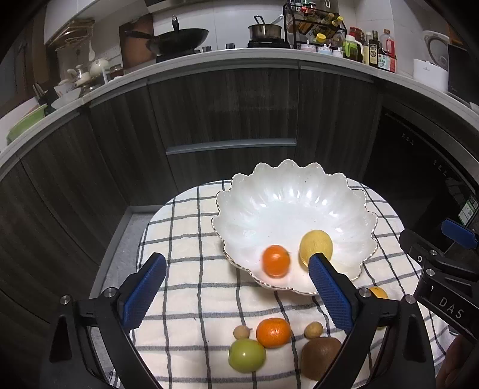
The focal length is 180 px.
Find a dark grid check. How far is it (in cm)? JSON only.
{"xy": [183, 338], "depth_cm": 20.6}
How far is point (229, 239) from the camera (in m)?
0.290
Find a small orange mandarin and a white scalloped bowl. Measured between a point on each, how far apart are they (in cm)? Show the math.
Small orange mandarin: pixel (277, 259), depth: about 25.0 cm
White scalloped bowl: pixel (271, 206), depth: about 38.1 cm
Offset in the image plane: about 7.7 cm
Depth offset = 38.1 - 25.0 = 13.1 cm
Straight-line distance = sqrt(offset in the image plane^2 + depth offset^2) = sqrt(7.7^2 + 13.1^2) = 15.2 cm
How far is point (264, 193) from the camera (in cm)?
38.5
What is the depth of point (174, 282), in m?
0.277
